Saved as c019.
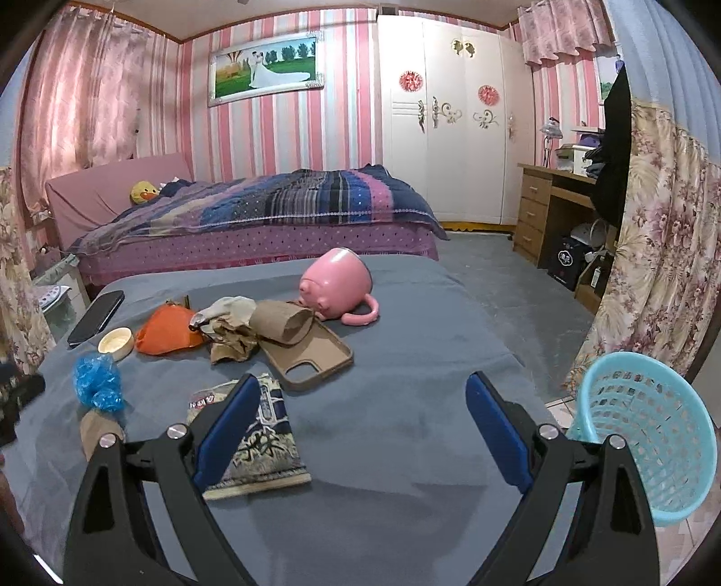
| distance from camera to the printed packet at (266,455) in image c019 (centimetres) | 16.2 |
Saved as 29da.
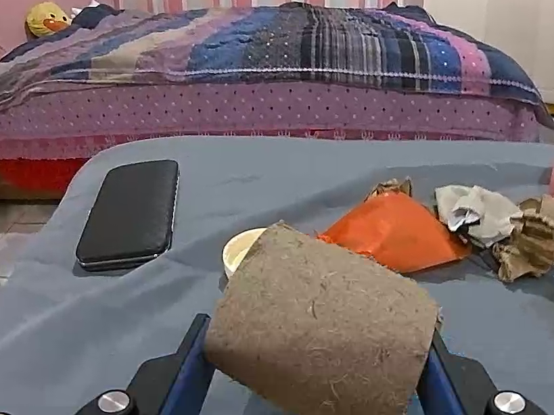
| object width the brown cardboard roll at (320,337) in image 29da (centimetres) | 5.6 |
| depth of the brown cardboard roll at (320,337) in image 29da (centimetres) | 10.1 |
